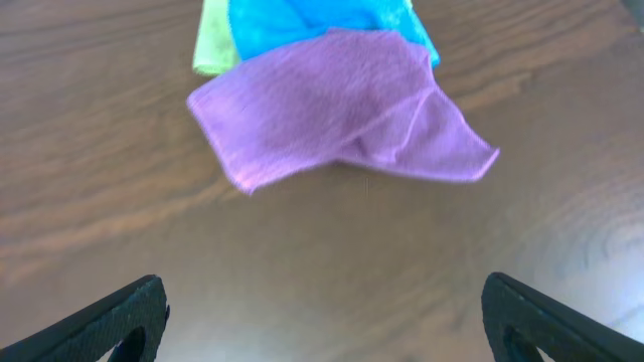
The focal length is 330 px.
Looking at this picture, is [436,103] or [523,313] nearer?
[523,313]

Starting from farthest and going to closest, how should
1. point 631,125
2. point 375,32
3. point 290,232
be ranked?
1. point 631,125
2. point 290,232
3. point 375,32

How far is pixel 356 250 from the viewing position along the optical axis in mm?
289

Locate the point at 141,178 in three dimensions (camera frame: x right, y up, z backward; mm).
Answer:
(-160, 1, -292)

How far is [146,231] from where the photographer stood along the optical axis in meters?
0.281

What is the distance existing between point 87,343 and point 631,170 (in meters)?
0.447

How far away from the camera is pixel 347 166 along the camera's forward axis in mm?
307

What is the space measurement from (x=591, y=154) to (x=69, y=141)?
1.654 feet

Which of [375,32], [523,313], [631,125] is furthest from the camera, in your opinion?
[631,125]

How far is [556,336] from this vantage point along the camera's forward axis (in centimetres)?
6.4

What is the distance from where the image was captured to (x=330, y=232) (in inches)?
11.49

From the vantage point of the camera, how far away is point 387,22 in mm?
284

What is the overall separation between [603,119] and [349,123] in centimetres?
27.6

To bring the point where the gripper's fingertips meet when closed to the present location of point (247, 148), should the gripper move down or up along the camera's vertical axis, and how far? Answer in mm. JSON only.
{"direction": "up", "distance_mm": 61}

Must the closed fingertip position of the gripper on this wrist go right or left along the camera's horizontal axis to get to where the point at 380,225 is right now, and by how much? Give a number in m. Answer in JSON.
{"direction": "right", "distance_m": 0.056}

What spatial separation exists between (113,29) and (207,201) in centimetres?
20.4

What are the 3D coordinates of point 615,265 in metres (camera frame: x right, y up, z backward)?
(0.275, -0.080, -0.300)

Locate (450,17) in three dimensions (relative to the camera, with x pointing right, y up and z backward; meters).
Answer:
(0.144, 0.178, -0.355)

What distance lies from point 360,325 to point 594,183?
0.269 metres

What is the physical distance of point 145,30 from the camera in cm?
32.6

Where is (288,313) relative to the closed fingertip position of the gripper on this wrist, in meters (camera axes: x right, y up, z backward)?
(-0.026, -0.078, -0.179)

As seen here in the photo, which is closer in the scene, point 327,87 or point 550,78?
point 327,87

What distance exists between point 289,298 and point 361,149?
0.144 meters

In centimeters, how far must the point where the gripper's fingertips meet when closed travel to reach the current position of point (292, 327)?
19.9

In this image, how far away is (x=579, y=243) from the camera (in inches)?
11.96

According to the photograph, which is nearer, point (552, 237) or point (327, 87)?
point (327, 87)

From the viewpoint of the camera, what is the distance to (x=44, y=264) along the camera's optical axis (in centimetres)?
27.0
